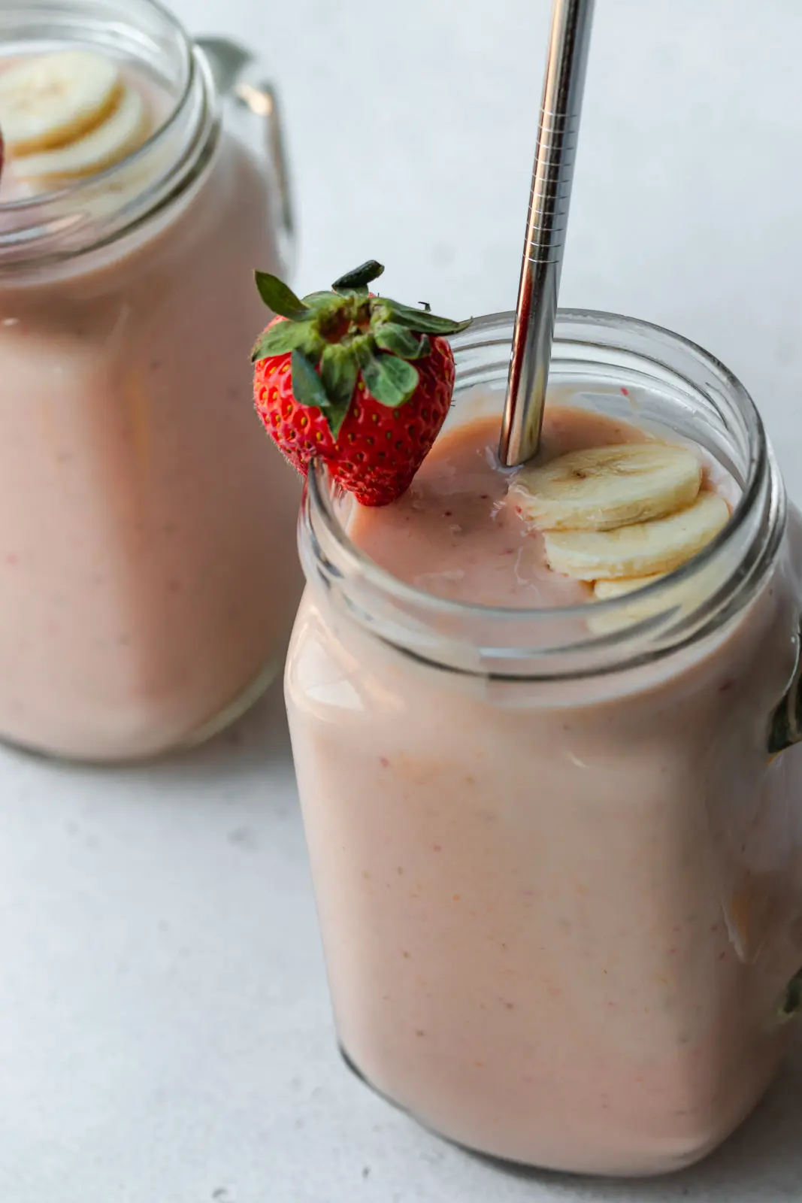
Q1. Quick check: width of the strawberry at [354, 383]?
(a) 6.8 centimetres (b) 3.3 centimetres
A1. (b)

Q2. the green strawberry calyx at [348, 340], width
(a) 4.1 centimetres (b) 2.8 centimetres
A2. (b)

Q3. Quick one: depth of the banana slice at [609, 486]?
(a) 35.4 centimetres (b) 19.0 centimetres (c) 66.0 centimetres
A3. (a)

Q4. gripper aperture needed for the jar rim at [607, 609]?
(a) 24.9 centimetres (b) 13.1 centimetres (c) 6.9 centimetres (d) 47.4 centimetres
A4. (c)

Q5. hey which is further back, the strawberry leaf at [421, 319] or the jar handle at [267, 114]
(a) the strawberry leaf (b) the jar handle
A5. (b)

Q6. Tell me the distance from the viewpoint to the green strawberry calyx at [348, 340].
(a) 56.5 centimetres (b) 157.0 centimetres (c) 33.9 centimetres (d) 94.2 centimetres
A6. (c)

